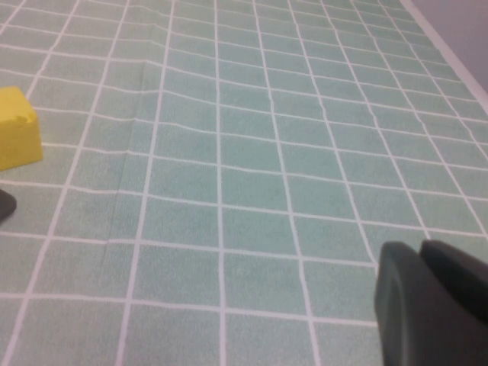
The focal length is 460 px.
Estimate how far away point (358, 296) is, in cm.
28.9
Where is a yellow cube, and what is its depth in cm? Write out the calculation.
Location: (16, 136)
Endpoints: (21, 91), (21, 165)
Span in the image = 165 − 91 = 74 px
Real span ≈ 4.9 cm
Depth = focal length × real span ÷ span in the image = 460 × 4.9 ÷ 74 = 30.5 cm
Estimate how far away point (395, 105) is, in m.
0.489
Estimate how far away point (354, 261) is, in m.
0.311
